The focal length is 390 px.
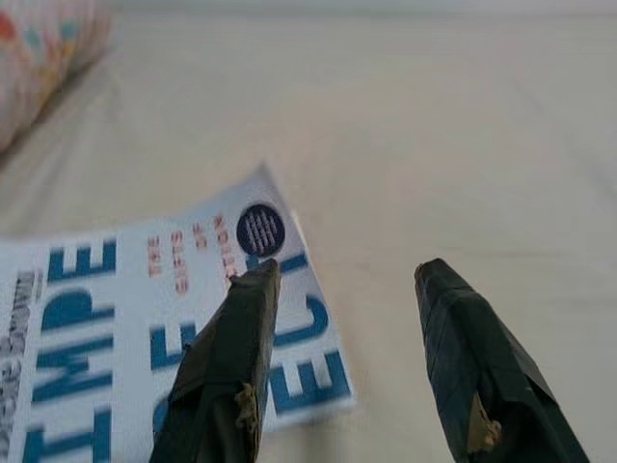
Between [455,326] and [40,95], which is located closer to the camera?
[455,326]

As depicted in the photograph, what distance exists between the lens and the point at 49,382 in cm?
19.9

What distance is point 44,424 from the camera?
0.610ft

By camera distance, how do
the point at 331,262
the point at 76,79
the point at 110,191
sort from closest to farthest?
1. the point at 331,262
2. the point at 110,191
3. the point at 76,79

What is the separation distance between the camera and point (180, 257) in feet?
0.804

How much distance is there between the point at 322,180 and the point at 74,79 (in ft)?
1.248

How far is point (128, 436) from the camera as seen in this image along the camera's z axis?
18.1cm

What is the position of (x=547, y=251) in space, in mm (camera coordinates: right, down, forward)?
(170, 17, 278)

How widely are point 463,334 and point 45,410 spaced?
207 mm

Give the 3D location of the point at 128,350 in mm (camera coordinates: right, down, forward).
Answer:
(-96, 66, 209)

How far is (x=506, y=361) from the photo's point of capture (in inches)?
2.63

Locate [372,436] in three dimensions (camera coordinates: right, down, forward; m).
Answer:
(0.031, 0.100, 0.187)

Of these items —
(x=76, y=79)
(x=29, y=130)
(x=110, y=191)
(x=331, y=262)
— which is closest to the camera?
(x=331, y=262)

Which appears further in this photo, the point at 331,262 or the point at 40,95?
the point at 40,95

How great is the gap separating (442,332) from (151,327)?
181 mm

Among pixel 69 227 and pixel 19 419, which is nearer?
pixel 19 419

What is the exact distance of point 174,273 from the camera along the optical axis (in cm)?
23.9

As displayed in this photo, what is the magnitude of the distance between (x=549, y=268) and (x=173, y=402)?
27.4 centimetres

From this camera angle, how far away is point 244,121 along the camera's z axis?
0.427 m

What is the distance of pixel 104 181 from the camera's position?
0.349 metres

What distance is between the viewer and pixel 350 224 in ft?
0.994

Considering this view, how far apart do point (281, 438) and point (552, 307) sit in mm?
180

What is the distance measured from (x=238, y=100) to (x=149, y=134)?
11.2 centimetres
